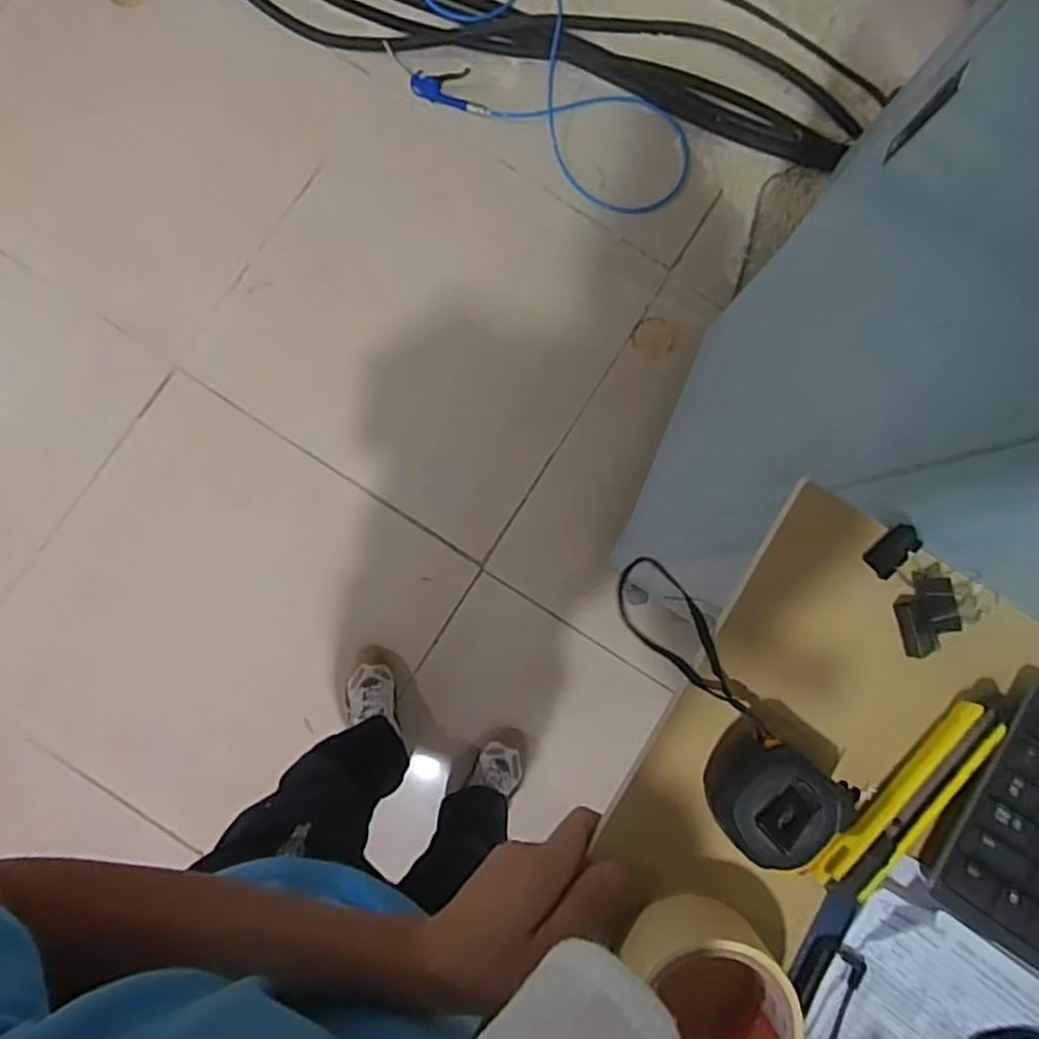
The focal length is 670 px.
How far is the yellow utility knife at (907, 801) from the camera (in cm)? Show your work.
Edges: (990, 709), (829, 892)
Real size parallel to the image plane: about 14.2 cm
Apparent size = sqrt((990 - 829)^2 + (892 - 709)^2) = 244 px
Distance = focal length * real size / apparent size = 670 * 14.2 / 244 = 39.0 cm
